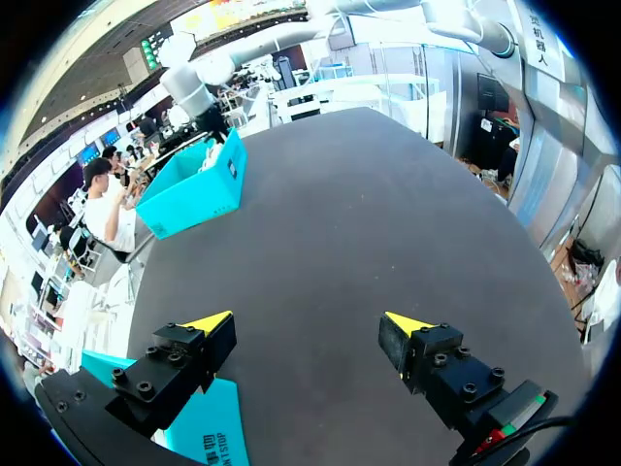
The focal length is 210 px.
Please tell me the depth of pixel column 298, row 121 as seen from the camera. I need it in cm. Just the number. 92.9
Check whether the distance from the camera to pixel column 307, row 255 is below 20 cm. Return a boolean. false
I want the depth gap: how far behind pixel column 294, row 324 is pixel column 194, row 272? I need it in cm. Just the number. 11.6
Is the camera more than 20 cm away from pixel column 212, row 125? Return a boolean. true
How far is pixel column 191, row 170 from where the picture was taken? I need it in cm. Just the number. 74.0
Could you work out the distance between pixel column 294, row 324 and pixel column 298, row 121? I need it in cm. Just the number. 96.5
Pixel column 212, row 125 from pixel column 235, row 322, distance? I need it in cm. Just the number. 59.9
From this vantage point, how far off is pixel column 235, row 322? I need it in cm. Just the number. 30.8
